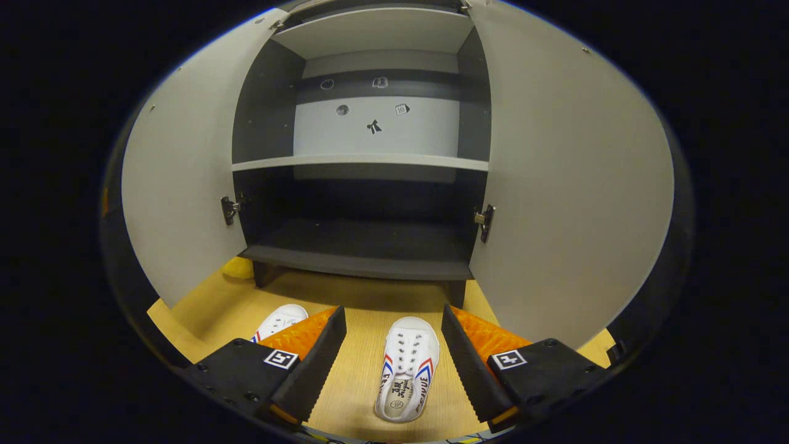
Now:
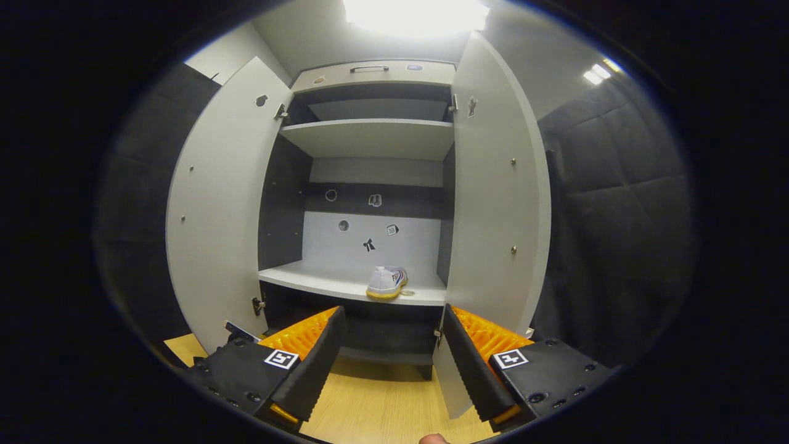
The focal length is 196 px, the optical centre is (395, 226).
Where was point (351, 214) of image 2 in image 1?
[352, 98]
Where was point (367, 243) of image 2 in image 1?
[372, 124]
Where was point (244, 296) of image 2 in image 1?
[212, 199]
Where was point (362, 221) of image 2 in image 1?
[365, 103]
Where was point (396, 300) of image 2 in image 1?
[420, 161]
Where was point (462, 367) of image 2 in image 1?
on the gripper
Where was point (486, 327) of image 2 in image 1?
on the gripper
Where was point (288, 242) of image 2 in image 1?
[277, 138]
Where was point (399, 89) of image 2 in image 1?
out of view
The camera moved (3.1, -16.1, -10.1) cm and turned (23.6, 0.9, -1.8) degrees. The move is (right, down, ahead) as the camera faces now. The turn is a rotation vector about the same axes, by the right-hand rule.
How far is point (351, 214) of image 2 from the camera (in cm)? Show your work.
In image 1: (352, 98)
Lens distortion: too large to triangulate
Estimated depth ≈ 67.3 cm
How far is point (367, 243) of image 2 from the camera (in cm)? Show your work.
In image 1: (372, 124)
Lens distortion: too large to triangulate
Estimated depth ≈ 66.7 cm
